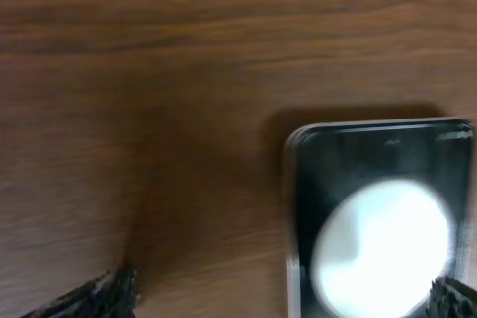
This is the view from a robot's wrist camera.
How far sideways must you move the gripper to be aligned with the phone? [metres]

right: 0.019 m

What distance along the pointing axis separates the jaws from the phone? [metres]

0.023 m

